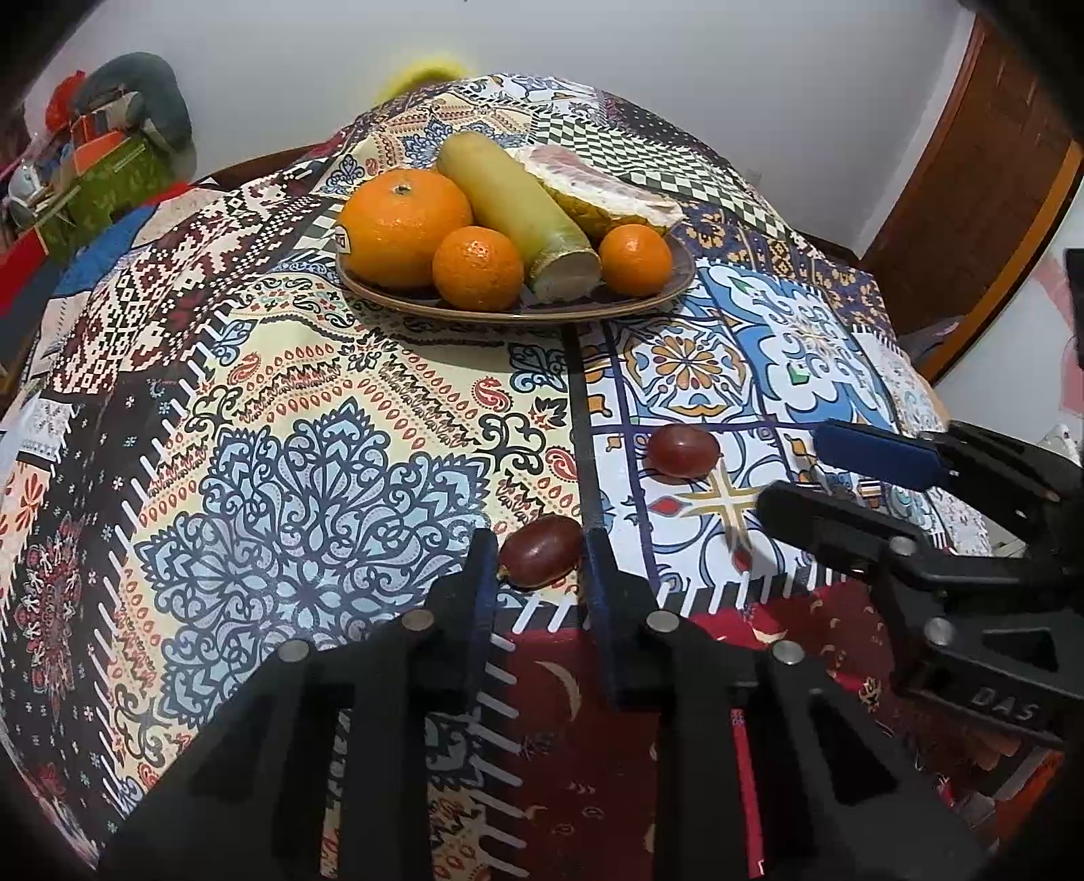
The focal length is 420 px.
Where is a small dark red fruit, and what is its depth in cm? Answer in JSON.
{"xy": [540, 553], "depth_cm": 11.5}
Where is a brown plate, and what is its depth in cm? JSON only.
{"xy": [519, 314], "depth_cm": 14.4}
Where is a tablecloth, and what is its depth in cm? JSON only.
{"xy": [305, 474], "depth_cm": 12.2}
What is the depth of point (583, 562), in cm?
11.8
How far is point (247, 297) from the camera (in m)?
0.155
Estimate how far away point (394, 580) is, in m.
0.112
